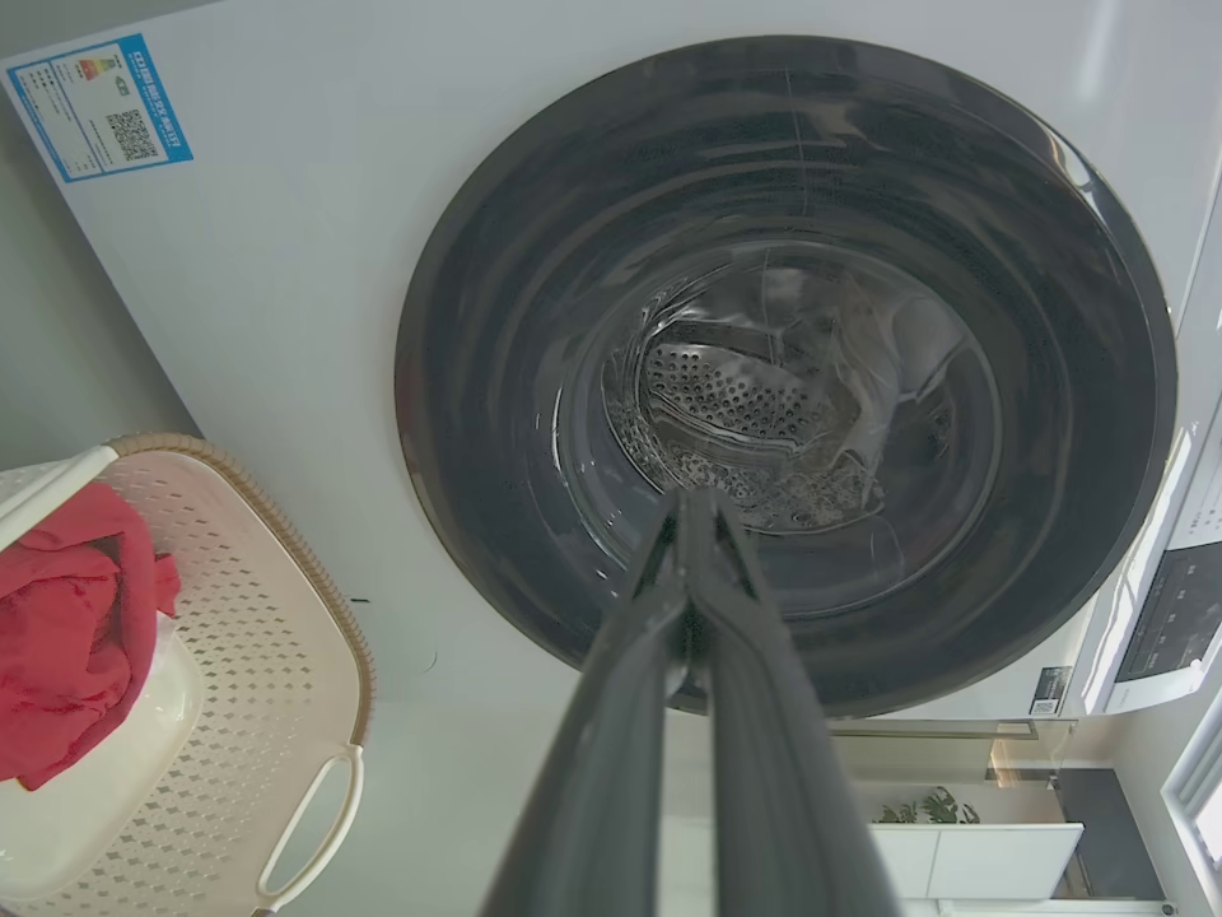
| the blue-edged sticker located at column 91, row 91 grip opening | 68 millimetres. |
| the laundry basket z-depth | 429 millimetres. |
| the red garment camera depth | 284 millimetres. |
